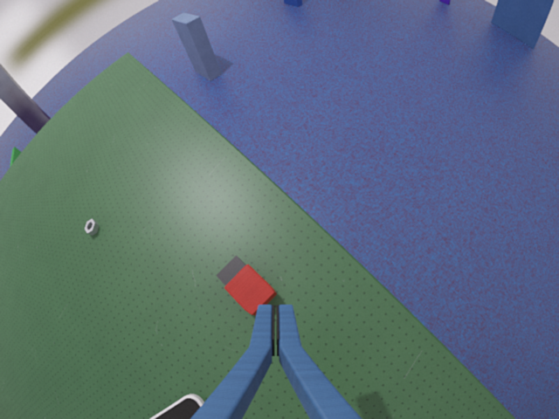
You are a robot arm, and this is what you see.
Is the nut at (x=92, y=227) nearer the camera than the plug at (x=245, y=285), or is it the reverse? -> plug
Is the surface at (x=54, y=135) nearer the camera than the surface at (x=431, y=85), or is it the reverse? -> surface at (x=54, y=135)
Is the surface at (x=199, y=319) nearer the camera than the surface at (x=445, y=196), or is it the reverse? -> surface at (x=199, y=319)
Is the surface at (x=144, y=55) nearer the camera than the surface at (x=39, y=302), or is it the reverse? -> surface at (x=39, y=302)
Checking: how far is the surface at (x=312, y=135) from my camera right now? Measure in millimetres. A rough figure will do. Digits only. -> 1184
